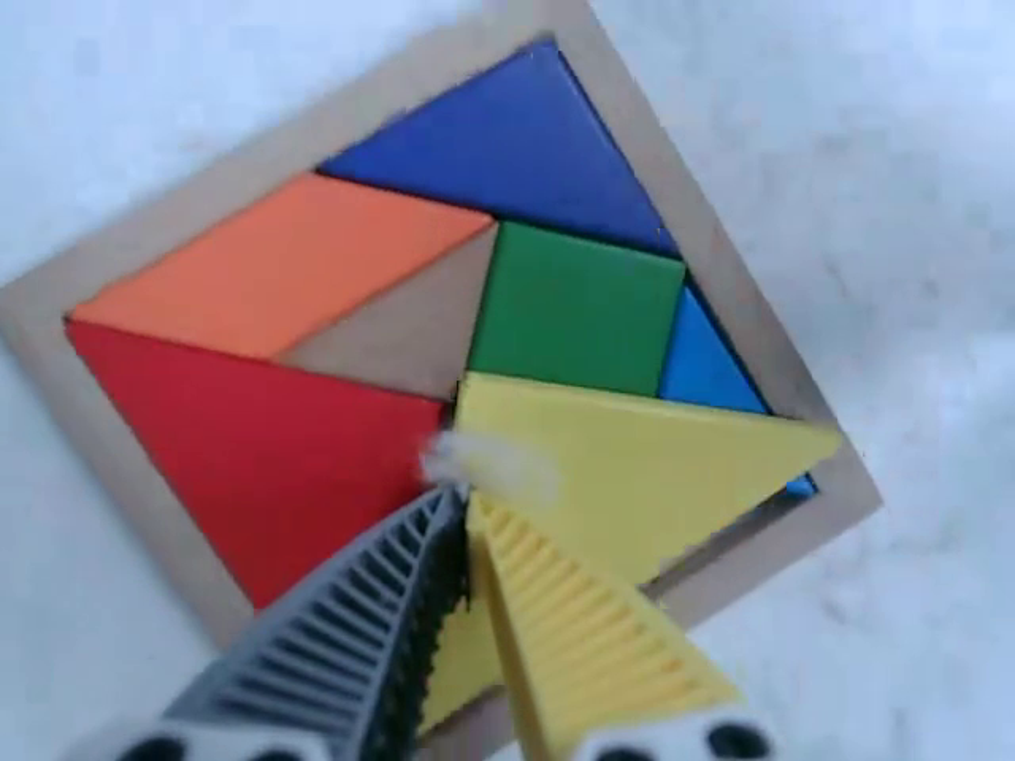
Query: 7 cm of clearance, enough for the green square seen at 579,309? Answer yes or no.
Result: yes
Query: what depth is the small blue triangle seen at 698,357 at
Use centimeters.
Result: 13.3 cm, roughly.
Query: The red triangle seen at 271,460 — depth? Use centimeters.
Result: Somewhere near 13.0 cm.
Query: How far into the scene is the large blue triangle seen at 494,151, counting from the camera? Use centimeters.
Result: I'd say 12.7 cm.
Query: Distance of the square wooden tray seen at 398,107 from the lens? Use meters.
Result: Depth: 0.126 m.
